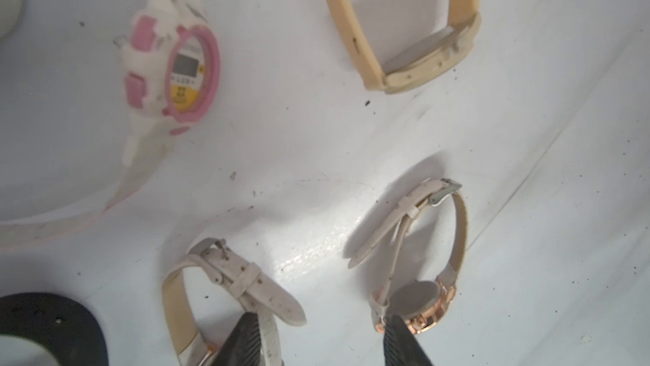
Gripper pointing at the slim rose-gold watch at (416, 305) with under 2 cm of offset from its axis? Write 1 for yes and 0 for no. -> 0
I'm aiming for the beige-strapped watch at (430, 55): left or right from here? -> right
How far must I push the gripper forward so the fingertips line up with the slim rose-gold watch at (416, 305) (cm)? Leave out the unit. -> 2.5
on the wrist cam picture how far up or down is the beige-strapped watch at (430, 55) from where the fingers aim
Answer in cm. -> 7.7 up
